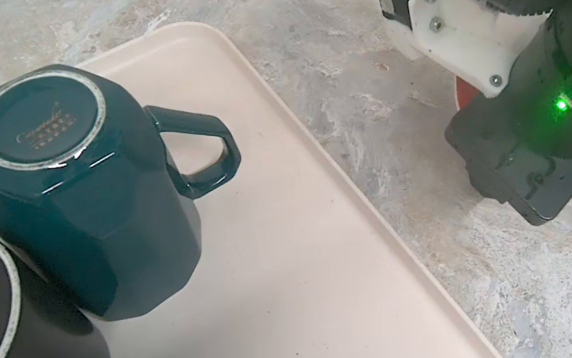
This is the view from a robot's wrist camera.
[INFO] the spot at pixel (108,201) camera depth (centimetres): 20
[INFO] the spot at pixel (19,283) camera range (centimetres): 19
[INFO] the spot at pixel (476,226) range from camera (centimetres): 30
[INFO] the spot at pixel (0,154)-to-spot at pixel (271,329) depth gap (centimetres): 7
